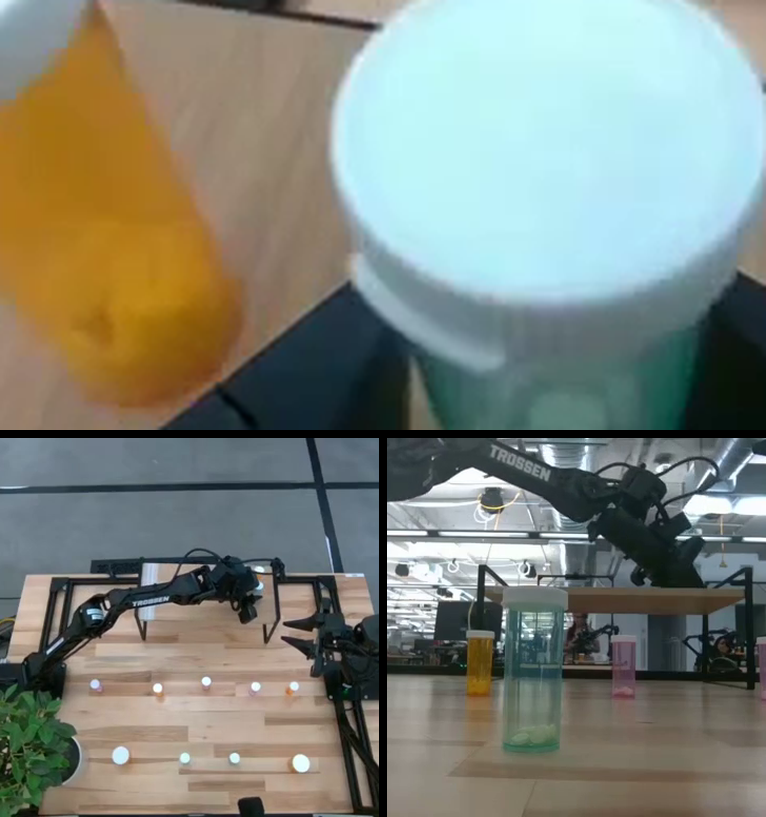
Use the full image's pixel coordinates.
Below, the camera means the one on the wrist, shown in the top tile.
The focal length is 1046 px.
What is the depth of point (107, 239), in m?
0.098
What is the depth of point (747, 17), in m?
0.335
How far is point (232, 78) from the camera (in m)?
0.144
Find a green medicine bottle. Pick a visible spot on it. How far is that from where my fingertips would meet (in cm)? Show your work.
Where the fingertips would meet: at (535, 304), depth ≈ 11.0 cm
Green medicine bottle: at (546, 229), depth ≈ 5.7 cm
Ahead = object depth − fingertip depth = 5.7 − 11.0 = -5.3 cm
Right of the fingertips ≈ -0.4 cm
Down from the fingertips ≈ -1.3 cm
Straight-line distance = √(ahead² + right² + down²) = √((-5.3)² + (-0.4)² + (-1.3)²) = 5.5 cm
